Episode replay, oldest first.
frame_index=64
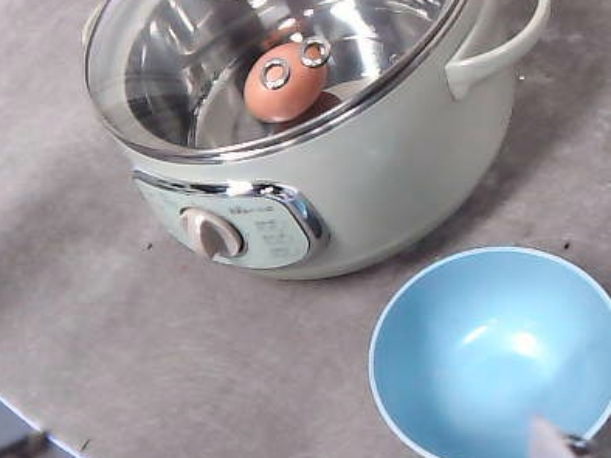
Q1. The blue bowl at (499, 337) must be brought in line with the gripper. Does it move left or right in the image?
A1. Left.

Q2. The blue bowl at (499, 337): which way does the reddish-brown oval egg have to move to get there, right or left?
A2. Right.

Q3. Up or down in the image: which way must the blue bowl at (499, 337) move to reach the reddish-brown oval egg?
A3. Up.

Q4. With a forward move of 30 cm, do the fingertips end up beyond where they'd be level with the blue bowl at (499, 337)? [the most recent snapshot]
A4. Yes.

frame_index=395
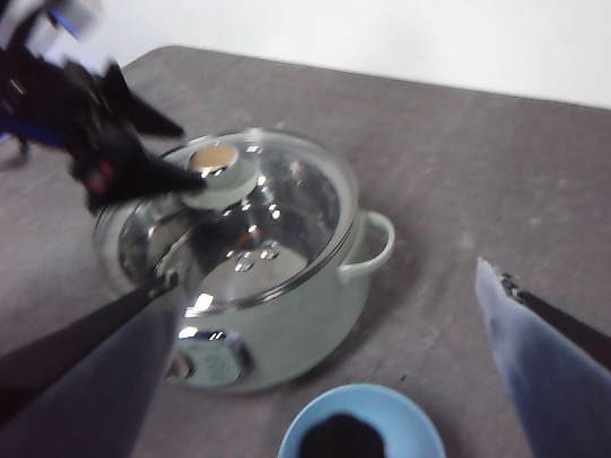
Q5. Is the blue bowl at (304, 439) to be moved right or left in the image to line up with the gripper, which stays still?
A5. Right.

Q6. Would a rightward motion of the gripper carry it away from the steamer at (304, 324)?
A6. Yes.

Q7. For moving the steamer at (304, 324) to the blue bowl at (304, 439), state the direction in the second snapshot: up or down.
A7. Down.

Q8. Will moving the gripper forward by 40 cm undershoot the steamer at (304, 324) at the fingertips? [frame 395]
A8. No.

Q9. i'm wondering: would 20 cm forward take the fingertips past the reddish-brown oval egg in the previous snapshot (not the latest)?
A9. No.

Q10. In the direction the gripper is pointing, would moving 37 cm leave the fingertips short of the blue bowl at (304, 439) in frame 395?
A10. No.

